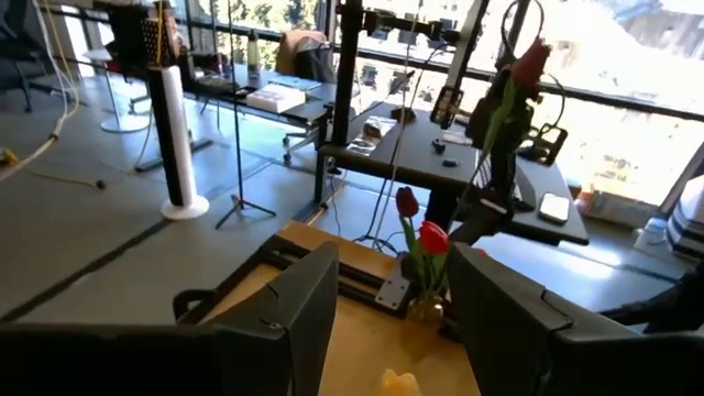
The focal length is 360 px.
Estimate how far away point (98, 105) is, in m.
3.796
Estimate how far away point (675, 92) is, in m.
2.694
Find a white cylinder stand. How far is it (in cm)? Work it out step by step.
Position in the image: (187, 205)
Edges: (171, 67), (186, 218)
Span in the image = √((186 − 171)² + (218 − 67)²) = 152 px
Actual span ≈ 97.1 cm
Depth = focal length × actual span / span in the image = 360 × 97.1 / 152 = 230.0 cm
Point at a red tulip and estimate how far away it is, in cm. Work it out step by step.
Position in the image: (433, 237)
Edges: (433, 223), (433, 254)
Span in the image = 254 − 223 = 31 px
Actual span ≈ 4.0 cm
Depth = focal length × actual span / span in the image = 360 × 4.0 / 31 = 46.5 cm
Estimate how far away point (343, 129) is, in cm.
108.5
